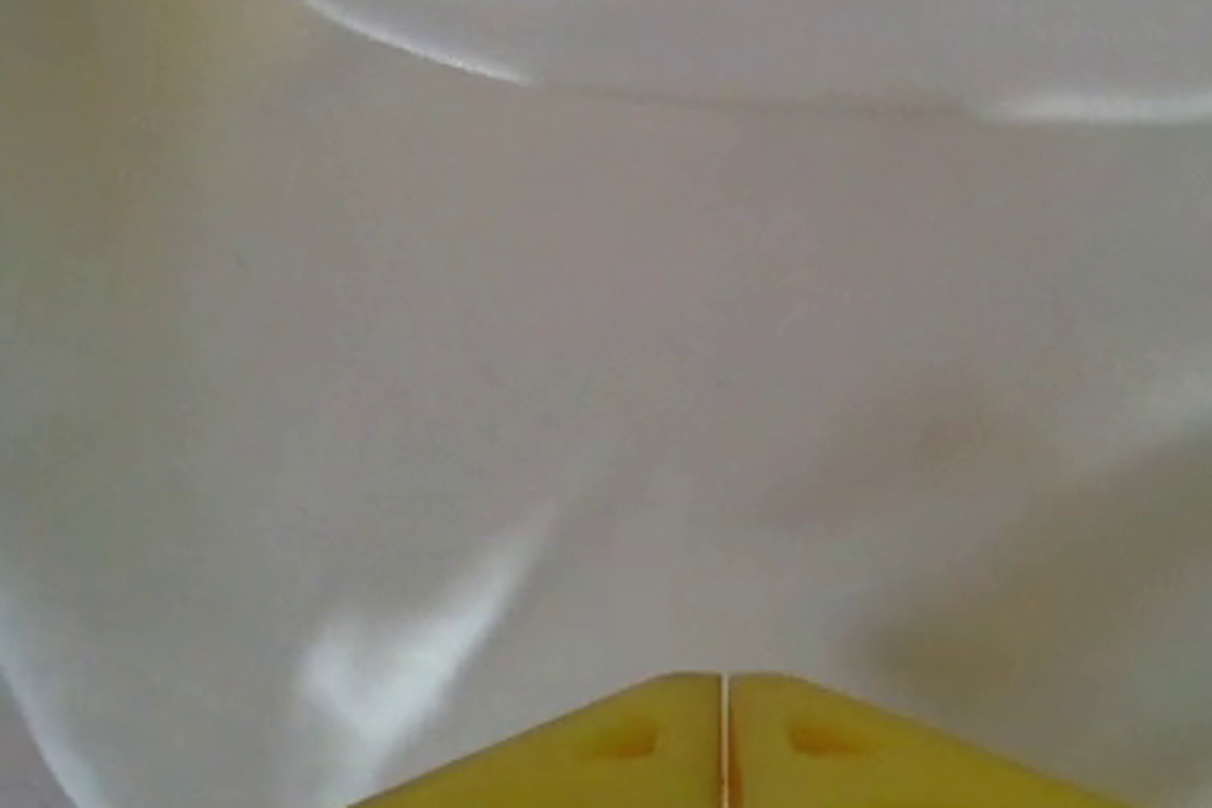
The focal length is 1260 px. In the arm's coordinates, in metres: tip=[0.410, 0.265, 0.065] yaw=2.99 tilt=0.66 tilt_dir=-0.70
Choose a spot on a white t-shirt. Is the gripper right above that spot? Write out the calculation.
White t-shirt: pixel (812, 389)
Where the gripper would land: (948, 566)
Gap right in the picture ≈ -0.017 m
Gap up in the picture ≈ 0.017 m
Picture right, in the arm's axes = (cos(yaw), sin(yaw)) = (cos(2.99), sin(2.99)) = (-0.989, 0.151)
Picture up, in the arm's axes = (-sin(yaw), cos(yaw)) = (-0.151, -0.989)
Move = gap right * picture right + gap up * picture up = -0.017 * (-0.989, 0.151) + 0.017 * (-0.151, -0.989) = (0.014, -0.019) m
Target = tip + move = (0.410, 0.265) + (0.014, -0.019) = (0.424, 0.246) m
Length of the move = sqrt(0.014^2 + (-0.019)^2) = 0.024 m
Lined up (within 0.02 m)? 0.024 >= 0.02, so no
